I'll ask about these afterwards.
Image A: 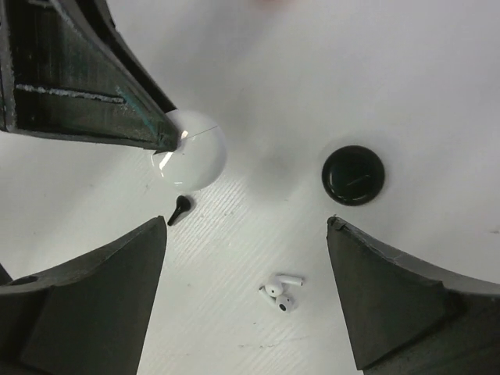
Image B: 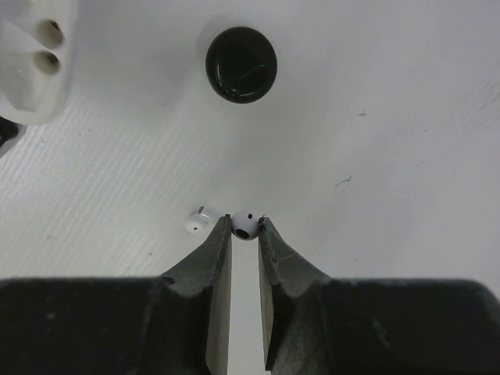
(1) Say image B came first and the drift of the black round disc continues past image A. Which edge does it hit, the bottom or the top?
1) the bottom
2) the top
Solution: 1
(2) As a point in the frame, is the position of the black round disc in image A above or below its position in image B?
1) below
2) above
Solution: 1
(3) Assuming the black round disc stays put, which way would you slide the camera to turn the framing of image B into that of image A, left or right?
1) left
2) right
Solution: 1
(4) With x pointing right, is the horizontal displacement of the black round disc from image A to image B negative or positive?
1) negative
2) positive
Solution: 1
